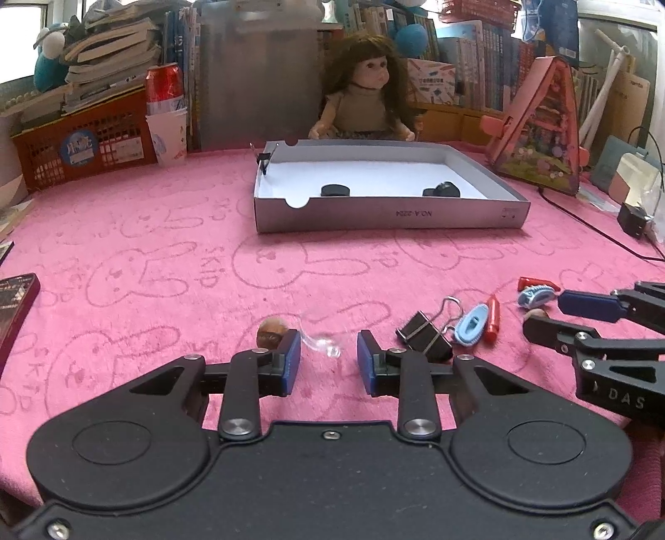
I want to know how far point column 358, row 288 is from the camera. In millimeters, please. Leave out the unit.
225
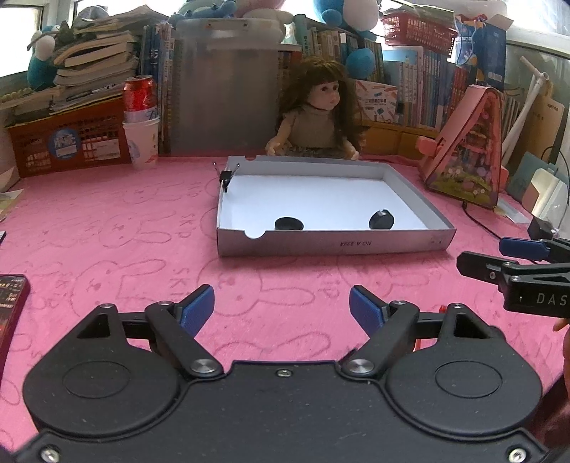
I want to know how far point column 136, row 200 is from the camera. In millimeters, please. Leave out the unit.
363
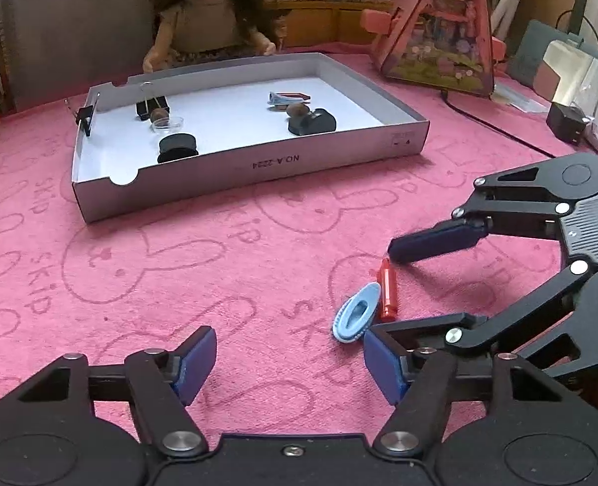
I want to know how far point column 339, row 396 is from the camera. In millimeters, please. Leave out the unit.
167
